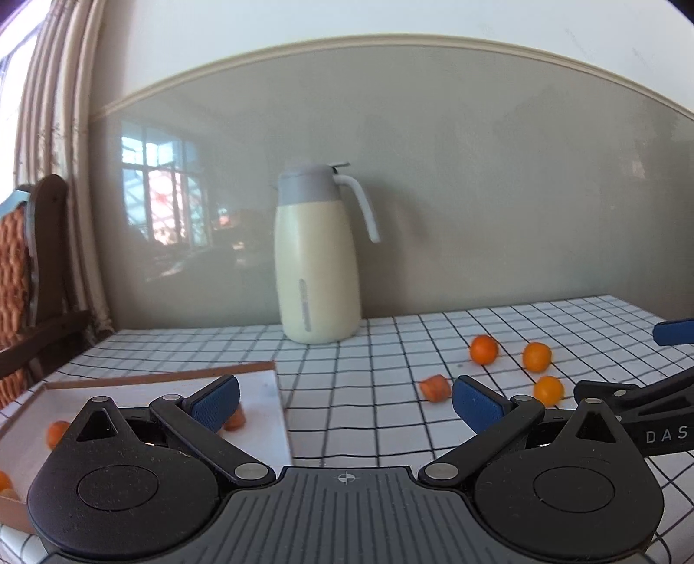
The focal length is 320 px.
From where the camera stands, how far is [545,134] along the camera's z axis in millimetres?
534

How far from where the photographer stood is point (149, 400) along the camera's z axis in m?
0.318

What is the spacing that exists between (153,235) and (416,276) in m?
0.576

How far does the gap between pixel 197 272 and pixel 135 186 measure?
266 millimetres

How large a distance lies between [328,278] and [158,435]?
412mm

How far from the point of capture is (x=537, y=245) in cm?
59.4

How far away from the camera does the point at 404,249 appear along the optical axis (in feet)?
2.004

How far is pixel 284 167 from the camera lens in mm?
583

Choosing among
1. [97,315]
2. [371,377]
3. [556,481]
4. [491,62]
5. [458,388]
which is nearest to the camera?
[556,481]

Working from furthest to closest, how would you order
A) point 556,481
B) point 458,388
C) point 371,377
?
point 371,377
point 458,388
point 556,481

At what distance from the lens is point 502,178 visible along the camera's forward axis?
566mm

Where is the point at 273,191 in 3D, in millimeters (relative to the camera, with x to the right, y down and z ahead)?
(-143, -208, 595)

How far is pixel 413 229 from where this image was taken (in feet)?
1.970

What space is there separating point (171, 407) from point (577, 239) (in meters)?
0.775

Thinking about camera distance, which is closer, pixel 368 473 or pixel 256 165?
pixel 368 473

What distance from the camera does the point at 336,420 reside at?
1.032 ft

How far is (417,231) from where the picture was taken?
1.973 feet

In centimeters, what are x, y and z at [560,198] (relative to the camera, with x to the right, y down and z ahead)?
(46.0, -21.6, 56.6)

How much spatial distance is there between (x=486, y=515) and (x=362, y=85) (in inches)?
26.37

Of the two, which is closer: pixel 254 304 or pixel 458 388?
pixel 458 388

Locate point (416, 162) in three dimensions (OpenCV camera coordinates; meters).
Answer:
(0.132, -0.261, 0.569)

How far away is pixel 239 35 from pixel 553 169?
75.1 cm

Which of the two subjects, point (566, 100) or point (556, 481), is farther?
point (566, 100)
